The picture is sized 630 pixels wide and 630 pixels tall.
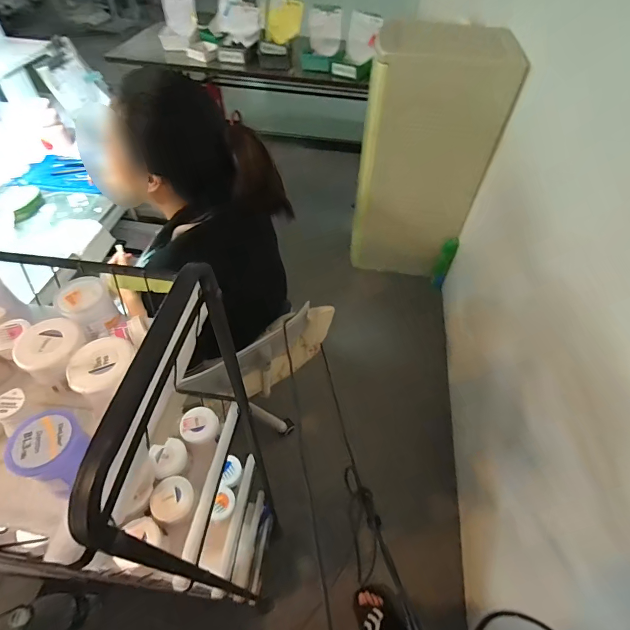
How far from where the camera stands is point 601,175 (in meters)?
0.73

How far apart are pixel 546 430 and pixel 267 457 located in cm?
90.3

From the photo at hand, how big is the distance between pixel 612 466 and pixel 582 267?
1.373 feet

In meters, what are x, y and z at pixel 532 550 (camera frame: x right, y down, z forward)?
(0.460, 0.499, 0.778)

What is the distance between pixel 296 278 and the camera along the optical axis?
5.279ft

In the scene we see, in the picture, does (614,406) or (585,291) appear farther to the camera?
(585,291)

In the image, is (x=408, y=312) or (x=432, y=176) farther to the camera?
(x=408, y=312)

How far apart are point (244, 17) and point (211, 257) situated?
1729mm

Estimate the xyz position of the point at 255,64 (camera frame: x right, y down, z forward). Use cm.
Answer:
(-28.5, -120.3, 176.7)

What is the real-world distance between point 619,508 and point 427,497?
0.81 meters

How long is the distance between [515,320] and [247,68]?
1.69 m

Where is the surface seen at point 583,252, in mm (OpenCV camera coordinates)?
(592, -137, 810)

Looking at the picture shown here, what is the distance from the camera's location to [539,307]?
0.96 metres

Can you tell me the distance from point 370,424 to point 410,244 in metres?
0.85

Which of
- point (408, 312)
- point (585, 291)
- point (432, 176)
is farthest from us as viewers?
point (408, 312)

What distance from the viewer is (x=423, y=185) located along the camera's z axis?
4.969 feet

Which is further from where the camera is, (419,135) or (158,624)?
(419,135)

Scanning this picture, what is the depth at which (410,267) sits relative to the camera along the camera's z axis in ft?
6.04

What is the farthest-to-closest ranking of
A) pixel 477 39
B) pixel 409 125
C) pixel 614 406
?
pixel 409 125
pixel 477 39
pixel 614 406

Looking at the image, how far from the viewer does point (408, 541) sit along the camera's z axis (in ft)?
4.22

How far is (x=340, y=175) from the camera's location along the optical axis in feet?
7.45

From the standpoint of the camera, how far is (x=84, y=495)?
0.18 meters

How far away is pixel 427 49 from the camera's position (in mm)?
1116
